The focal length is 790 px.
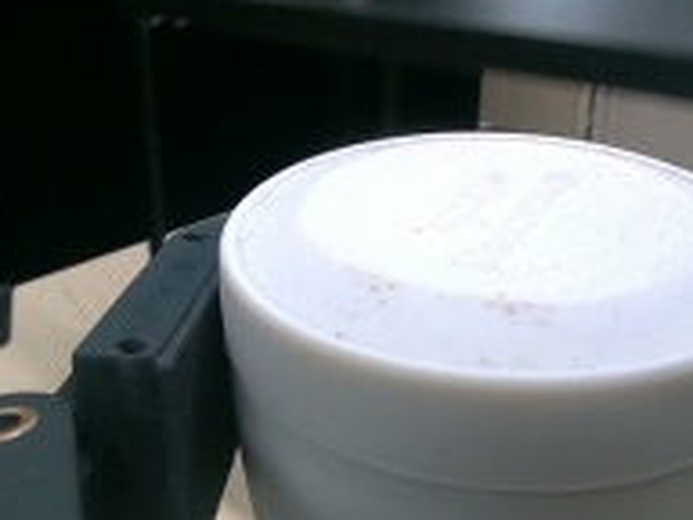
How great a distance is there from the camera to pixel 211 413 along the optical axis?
0.270 ft

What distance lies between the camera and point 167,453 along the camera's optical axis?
0.241 feet

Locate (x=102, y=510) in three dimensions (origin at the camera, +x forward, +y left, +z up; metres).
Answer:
(0.076, 0.022, -0.023)

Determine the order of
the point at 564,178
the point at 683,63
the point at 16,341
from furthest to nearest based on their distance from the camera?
the point at 16,341
the point at 683,63
the point at 564,178

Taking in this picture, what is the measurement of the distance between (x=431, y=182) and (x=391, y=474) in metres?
0.04

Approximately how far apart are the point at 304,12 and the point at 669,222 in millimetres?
253

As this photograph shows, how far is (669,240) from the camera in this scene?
77mm

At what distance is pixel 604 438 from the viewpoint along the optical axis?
61mm

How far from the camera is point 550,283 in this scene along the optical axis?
0.228 ft

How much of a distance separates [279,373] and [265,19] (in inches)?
10.95

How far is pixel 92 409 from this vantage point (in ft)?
0.24

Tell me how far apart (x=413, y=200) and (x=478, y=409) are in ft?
0.10

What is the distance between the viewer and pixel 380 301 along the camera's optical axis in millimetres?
68

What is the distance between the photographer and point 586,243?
0.08 m

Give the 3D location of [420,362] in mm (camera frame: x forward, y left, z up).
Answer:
(61, -6, -8)

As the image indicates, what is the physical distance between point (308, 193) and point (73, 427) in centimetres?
3.4

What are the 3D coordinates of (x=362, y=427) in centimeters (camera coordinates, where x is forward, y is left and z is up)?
(6.5, -0.1, -1.4)

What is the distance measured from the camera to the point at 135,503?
75 millimetres

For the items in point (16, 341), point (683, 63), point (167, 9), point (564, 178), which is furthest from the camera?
point (16, 341)

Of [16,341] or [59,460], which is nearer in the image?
[59,460]

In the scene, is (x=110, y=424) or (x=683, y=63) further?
(x=683, y=63)

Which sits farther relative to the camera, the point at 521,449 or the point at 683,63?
the point at 683,63
